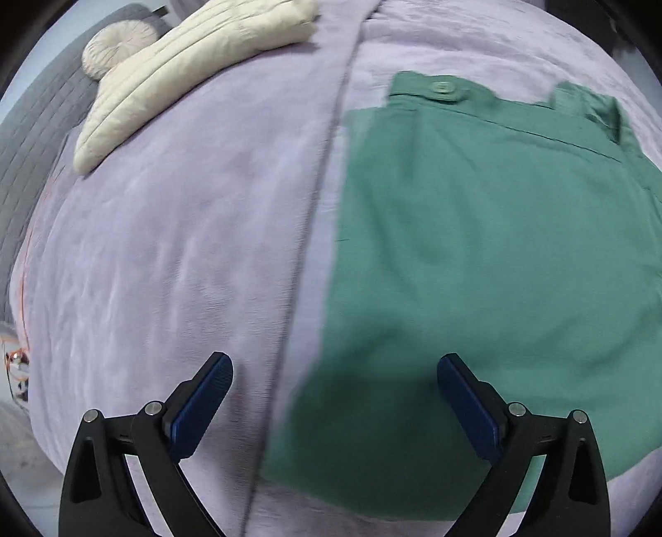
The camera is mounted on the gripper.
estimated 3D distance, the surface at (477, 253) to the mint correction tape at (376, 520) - Not in frame.
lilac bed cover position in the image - (174, 231)
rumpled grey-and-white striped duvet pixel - Can't see any rumpled grey-and-white striped duvet.
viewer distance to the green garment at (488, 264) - 4.9 in.
